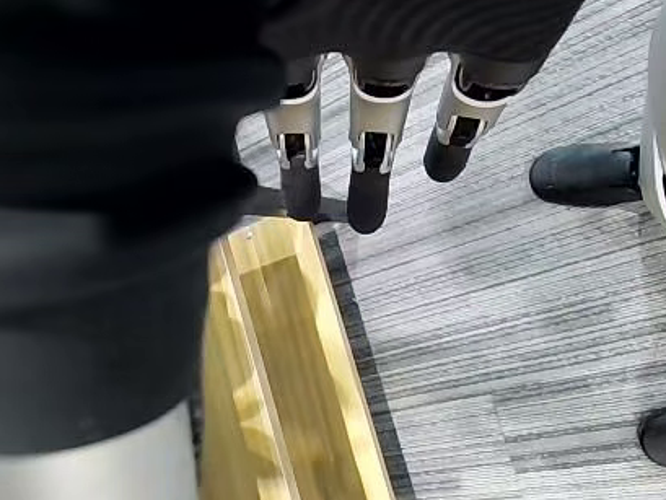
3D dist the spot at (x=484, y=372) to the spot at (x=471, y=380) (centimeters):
2
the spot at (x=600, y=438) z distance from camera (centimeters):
54
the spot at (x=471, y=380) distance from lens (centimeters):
60
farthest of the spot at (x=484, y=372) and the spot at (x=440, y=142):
spot at (x=484, y=372)
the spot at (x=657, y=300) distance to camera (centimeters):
51
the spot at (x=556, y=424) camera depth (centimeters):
56
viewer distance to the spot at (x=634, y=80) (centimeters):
51
